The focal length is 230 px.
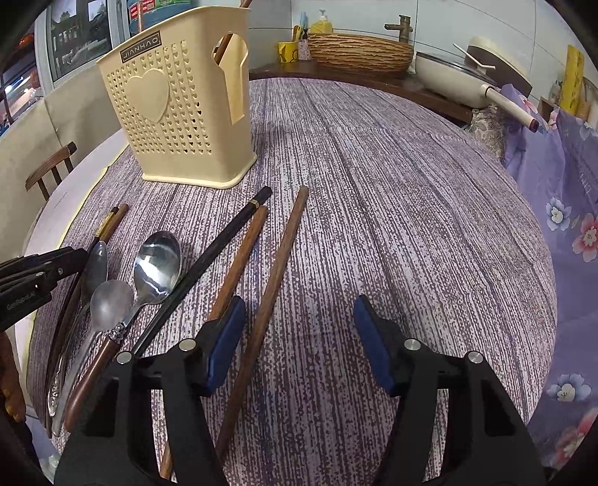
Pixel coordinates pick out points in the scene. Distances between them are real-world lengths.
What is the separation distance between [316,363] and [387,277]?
0.07 metres

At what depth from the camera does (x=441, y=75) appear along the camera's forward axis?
0.42 m

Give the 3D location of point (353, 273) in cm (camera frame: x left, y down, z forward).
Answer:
(-3.4, 2.0, 14.1)

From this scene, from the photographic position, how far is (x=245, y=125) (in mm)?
187

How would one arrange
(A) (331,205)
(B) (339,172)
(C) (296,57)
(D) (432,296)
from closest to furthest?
(D) (432,296), (A) (331,205), (B) (339,172), (C) (296,57)

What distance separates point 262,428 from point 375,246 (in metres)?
0.13

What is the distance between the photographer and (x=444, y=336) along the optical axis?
0.11m

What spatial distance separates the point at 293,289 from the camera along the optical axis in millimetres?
135

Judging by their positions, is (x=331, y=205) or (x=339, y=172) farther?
(x=339, y=172)

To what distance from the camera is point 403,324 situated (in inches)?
4.63

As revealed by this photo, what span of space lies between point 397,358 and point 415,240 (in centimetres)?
11.0

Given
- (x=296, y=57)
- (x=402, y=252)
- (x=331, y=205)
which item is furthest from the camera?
(x=296, y=57)

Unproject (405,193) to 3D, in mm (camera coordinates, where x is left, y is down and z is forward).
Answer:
(-97, -44, 191)

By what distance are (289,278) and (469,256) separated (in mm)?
141

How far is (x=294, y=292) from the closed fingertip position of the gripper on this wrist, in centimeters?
0.8

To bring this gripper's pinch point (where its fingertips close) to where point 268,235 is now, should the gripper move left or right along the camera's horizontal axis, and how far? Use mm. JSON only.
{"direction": "left", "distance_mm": 23}

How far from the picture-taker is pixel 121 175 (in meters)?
0.23

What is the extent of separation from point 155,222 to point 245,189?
8.6cm

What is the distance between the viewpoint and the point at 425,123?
319 mm

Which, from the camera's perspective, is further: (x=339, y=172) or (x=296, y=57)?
(x=296, y=57)

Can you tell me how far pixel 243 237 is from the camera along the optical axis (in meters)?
0.16

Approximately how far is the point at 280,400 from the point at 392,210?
15.8 centimetres

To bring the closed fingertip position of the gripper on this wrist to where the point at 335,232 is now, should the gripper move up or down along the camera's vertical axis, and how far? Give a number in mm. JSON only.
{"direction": "up", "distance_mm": 43}

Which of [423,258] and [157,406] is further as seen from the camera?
[423,258]

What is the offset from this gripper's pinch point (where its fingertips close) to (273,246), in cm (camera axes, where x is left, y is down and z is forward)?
(1.9, -3.3, 2.6)

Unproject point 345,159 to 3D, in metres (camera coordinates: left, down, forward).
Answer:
(-0.047, -0.084, 0.223)

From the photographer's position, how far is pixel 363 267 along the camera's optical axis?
5.64 inches
